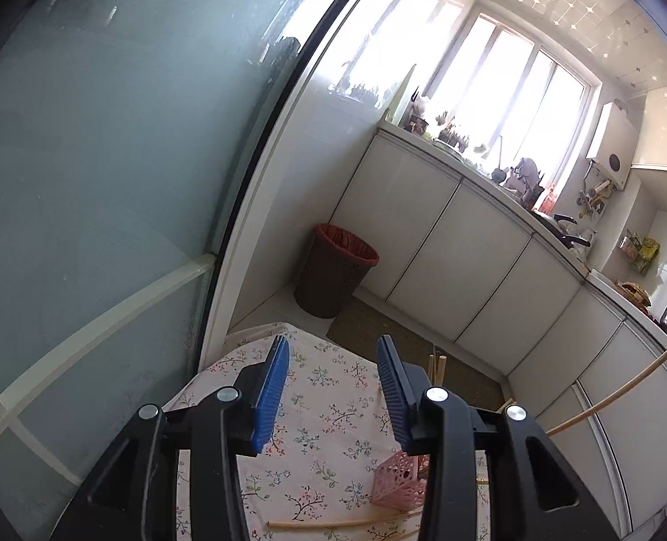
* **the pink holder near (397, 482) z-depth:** 25.9 centimeters
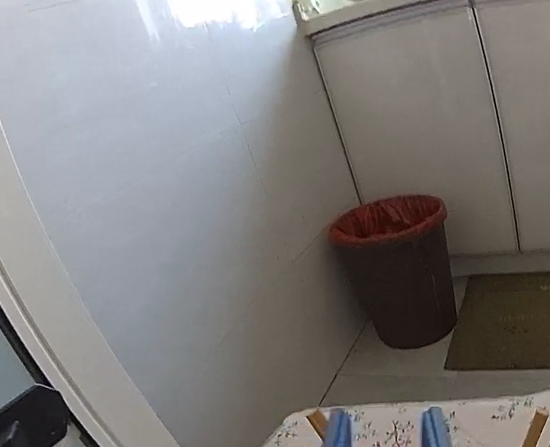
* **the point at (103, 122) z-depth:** 60.2 centimeters
